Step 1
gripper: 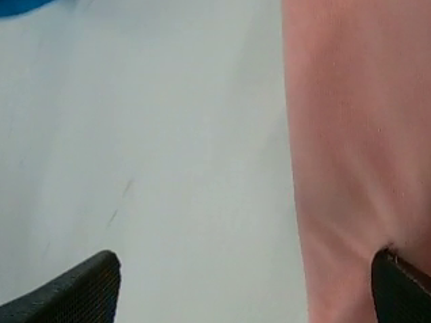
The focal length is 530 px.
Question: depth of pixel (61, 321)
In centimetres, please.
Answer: about 10.5 cm

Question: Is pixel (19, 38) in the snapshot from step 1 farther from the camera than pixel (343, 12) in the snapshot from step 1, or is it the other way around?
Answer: pixel (19, 38) in the snapshot from step 1

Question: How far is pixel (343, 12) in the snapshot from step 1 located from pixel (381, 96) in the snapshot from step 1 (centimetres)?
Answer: about 2.8 cm

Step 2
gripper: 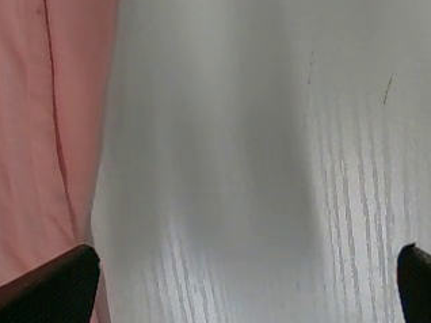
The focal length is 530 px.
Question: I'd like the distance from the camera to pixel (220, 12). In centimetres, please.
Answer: about 21.8 cm

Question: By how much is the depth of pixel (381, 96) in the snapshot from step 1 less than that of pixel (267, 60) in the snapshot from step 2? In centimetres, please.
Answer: 7.3 cm

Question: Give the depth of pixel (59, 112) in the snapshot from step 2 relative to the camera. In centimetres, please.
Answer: about 21.9 cm

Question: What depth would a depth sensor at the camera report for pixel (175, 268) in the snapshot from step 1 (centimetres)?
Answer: about 24.7 cm

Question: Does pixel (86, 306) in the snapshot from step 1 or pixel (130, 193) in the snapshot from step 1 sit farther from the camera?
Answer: pixel (130, 193) in the snapshot from step 1

